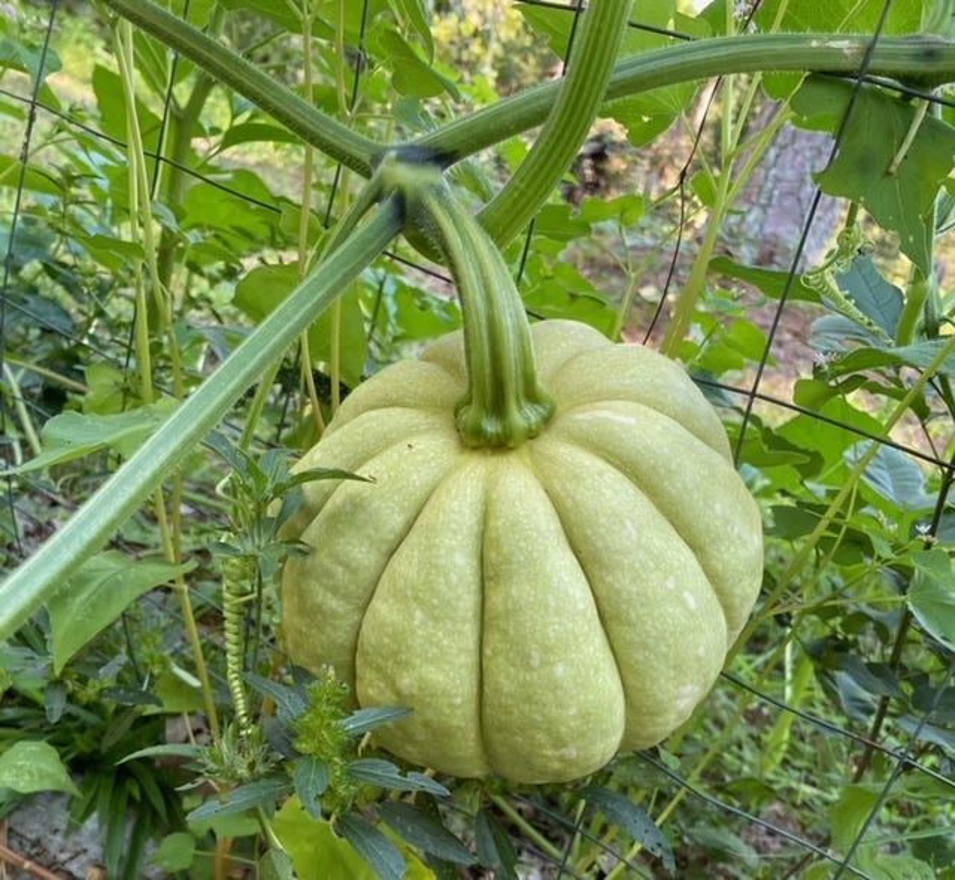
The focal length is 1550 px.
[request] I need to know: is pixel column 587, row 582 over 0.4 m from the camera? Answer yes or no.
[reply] Yes
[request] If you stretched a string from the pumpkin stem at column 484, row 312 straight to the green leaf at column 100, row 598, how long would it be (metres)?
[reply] 0.203
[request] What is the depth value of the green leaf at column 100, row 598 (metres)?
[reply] 0.661
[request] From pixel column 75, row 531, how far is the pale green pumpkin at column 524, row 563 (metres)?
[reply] 0.184
